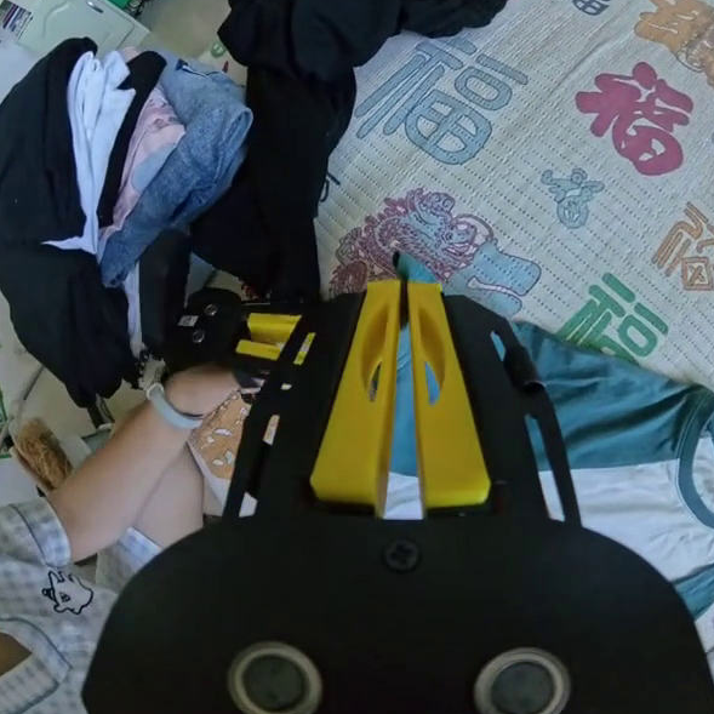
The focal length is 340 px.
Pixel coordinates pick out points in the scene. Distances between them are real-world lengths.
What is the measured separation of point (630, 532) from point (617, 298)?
254mm

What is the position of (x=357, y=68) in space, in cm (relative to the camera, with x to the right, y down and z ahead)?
(-1.2, -32.9, 30.0)

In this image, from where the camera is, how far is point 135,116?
25.3 centimetres

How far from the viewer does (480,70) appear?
0.254 meters

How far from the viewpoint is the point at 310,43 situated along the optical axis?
244 mm

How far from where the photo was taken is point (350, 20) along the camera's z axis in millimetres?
228

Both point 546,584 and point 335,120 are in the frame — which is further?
point 335,120

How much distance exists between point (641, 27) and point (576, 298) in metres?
0.353

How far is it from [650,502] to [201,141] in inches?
22.94

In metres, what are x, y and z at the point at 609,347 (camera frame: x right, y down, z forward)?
(0.229, 0.000, 0.256)

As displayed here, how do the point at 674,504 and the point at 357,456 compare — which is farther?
the point at 674,504

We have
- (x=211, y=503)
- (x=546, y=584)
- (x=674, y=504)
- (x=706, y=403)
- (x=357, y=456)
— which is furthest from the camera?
(x=211, y=503)

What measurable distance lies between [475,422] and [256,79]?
0.392 meters

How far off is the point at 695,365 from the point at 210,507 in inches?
25.39

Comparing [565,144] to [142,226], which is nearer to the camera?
[565,144]

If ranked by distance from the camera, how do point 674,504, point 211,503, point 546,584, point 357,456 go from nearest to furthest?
point 546,584
point 357,456
point 674,504
point 211,503

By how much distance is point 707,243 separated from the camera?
19.7cm

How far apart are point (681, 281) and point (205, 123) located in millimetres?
491

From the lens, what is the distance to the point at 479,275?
291 mm

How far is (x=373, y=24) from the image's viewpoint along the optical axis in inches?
9.12

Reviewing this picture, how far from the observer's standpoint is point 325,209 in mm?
338

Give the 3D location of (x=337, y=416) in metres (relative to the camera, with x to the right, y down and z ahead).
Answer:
(-0.005, 0.013, 0.077)

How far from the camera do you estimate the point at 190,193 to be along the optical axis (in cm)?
29.9
